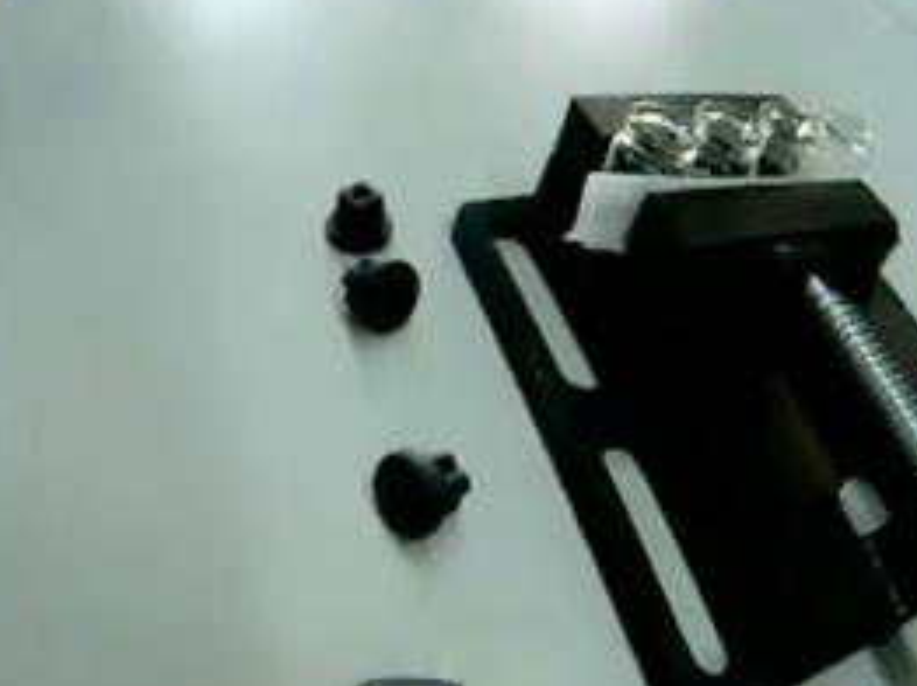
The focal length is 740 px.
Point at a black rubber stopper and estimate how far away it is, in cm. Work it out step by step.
Location: (418, 488)
Endpoints: (384, 520), (448, 456)
Size in the image = sqrt((448 - 384)**2 + (520 - 456)**2) = 91 px
Actual size ~ 1.9 cm
Distance = focal length * actual size / size in the image = 740 * 1.9 / 91 = 15.5 cm
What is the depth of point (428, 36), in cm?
28.5
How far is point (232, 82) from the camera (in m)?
0.255
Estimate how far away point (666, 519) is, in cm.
15.9
